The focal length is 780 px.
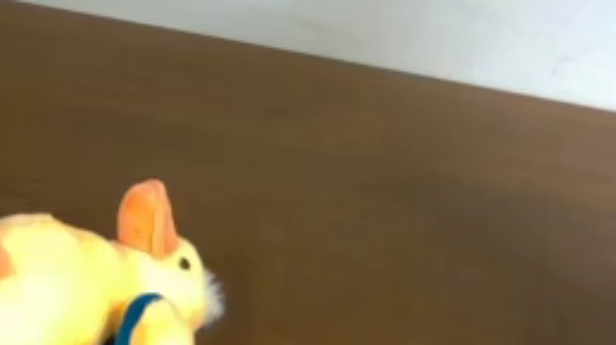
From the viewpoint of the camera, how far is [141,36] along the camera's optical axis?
60.6 centimetres

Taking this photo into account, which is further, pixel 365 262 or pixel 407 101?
pixel 407 101

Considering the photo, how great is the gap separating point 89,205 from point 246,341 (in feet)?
0.402

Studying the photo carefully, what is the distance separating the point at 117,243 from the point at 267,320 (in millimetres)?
94

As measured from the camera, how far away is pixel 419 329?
0.378 m

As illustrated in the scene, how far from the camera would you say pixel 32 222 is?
267 millimetres

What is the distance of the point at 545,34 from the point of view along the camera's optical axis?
24.28 inches

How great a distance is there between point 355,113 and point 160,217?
275 mm

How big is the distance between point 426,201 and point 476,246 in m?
0.045

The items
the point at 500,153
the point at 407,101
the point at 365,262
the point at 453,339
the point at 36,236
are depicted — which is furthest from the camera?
the point at 407,101

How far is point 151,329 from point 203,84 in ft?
0.980

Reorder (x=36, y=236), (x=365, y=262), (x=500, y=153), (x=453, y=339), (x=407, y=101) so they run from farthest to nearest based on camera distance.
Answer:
(x=407, y=101) > (x=500, y=153) > (x=365, y=262) > (x=453, y=339) > (x=36, y=236)

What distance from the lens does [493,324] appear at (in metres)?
0.393

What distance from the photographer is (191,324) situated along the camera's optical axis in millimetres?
310

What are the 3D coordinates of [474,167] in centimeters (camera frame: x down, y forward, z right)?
(-0.3, 52.4, 10.2)

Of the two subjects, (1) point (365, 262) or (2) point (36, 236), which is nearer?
(2) point (36, 236)

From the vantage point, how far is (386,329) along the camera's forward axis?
1.222 ft

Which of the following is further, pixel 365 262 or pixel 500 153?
pixel 500 153

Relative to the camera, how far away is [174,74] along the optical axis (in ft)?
1.831

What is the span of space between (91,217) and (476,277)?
203mm

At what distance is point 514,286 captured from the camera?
423 millimetres

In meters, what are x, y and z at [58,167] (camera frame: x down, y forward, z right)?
(-0.003, 0.431, -0.145)

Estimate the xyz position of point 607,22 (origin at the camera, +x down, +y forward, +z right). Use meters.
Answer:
(-0.108, 0.609, 0.210)
